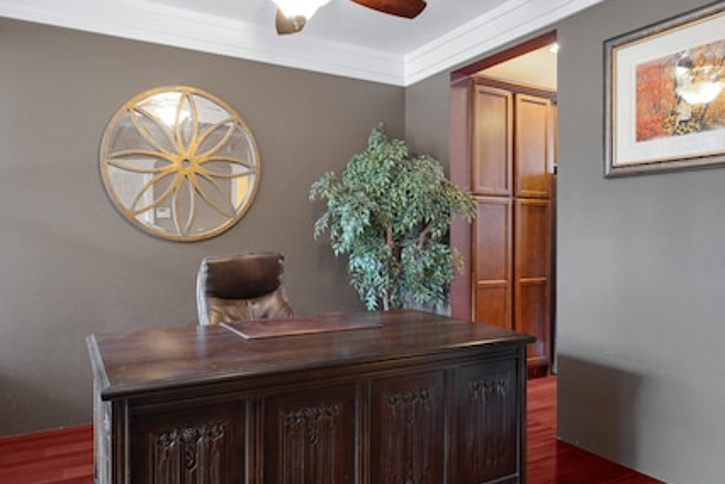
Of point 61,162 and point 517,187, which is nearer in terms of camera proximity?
point 61,162

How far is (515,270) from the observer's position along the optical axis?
4.35m

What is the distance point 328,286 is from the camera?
4.03 metres

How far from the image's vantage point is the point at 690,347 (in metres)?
2.43

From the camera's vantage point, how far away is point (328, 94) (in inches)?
159

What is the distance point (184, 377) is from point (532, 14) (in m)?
2.82

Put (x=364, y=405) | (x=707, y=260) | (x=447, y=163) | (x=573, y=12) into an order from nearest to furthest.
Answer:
(x=364, y=405)
(x=707, y=260)
(x=573, y=12)
(x=447, y=163)

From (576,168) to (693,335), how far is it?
3.43ft

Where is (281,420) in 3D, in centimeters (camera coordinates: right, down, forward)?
(-27, 58, 174)

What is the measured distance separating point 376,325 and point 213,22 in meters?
2.38

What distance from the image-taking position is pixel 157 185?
3374mm

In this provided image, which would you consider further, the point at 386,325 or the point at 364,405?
the point at 386,325

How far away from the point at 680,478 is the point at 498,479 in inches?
38.3

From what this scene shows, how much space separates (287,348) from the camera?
1.94 m

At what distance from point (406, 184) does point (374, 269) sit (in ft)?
2.05

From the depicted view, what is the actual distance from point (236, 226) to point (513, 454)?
2301 mm

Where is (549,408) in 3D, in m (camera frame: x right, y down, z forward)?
(1.27, 1.13, 3.62)

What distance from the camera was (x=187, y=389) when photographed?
1.56 m

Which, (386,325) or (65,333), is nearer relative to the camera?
(386,325)

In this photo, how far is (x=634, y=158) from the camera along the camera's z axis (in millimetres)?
2632

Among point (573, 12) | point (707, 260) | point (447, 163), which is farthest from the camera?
point (447, 163)

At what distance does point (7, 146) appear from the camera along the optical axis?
3.00 meters

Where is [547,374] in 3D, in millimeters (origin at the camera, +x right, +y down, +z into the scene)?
(1563, 1119, 4497)
